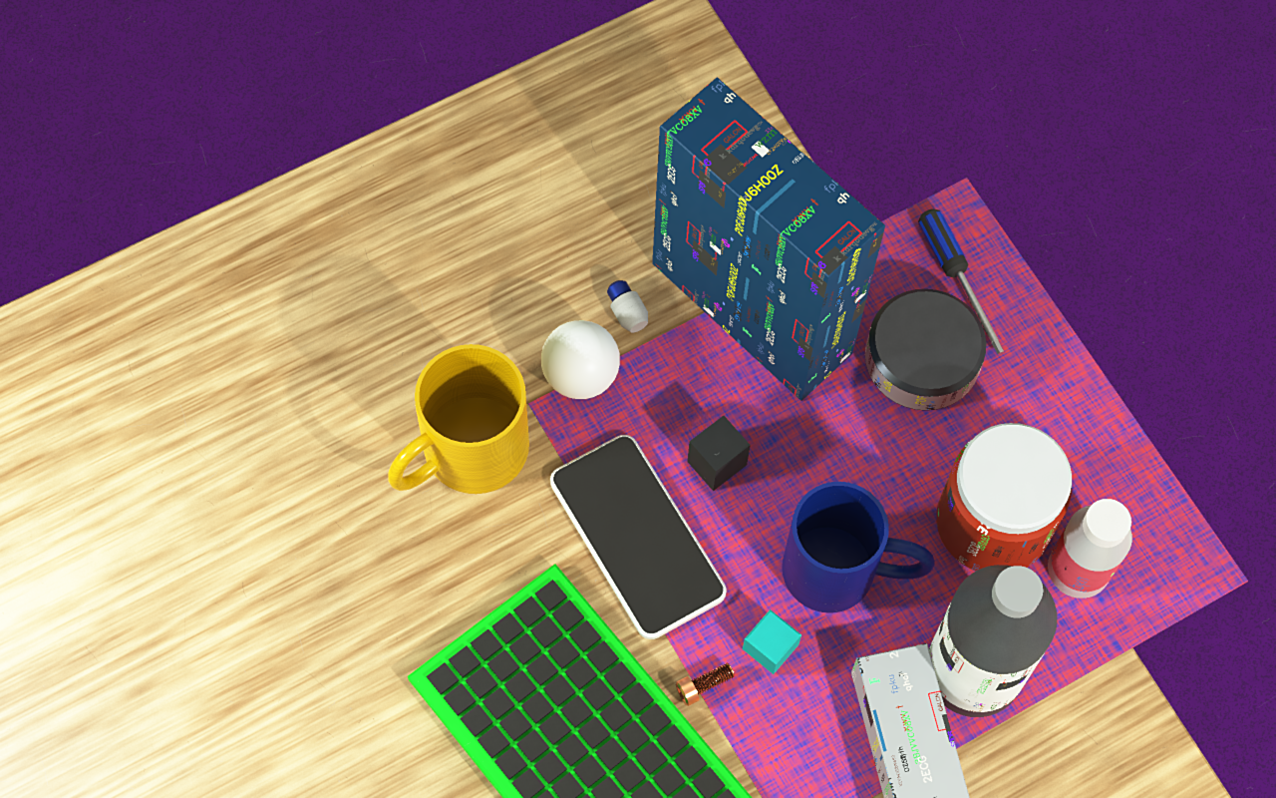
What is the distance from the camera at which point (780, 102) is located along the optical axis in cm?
271.2

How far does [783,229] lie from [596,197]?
278 mm

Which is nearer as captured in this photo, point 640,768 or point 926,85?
point 640,768

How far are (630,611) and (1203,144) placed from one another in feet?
4.43

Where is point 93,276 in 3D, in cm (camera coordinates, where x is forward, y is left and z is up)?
(171.5, 40.4, 9.1)

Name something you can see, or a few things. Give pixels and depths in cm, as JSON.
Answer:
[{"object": "bottle", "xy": [1091, 549], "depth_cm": 155.9}, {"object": "bolt", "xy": [703, 683], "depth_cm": 159.0}]

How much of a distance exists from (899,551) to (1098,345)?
1.10m

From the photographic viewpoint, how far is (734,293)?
164.0 centimetres

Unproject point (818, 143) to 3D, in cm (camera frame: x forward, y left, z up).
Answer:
(269.2, -21.1, 29.8)

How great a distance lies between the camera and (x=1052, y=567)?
1627 mm

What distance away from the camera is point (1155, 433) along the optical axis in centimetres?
256.0

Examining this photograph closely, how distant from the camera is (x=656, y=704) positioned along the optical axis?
1.58 meters

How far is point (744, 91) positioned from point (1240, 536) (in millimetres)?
1006

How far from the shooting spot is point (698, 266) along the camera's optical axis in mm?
1657

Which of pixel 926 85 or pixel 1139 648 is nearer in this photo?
pixel 1139 648

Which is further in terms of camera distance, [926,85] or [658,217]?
[926,85]

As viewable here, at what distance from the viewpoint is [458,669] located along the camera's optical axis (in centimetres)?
158.8

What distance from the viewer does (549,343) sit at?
1650mm
